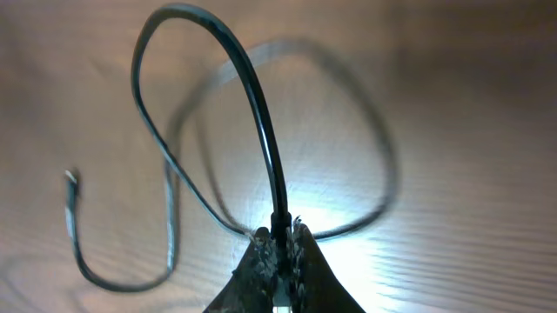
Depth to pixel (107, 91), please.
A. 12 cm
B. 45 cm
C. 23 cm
C

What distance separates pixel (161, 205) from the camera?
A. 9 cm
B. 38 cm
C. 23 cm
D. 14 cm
C

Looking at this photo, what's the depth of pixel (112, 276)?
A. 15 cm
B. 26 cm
B

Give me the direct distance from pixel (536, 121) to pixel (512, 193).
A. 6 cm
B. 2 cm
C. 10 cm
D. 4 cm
D

